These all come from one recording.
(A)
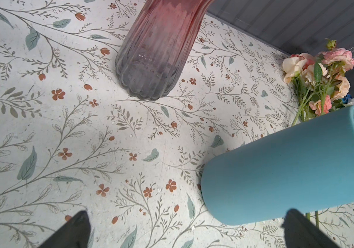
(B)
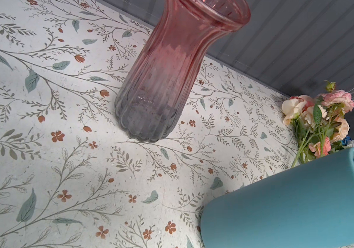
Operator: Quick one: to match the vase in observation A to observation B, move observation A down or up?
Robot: down
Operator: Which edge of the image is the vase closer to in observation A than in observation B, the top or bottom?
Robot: top
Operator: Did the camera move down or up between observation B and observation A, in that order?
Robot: down
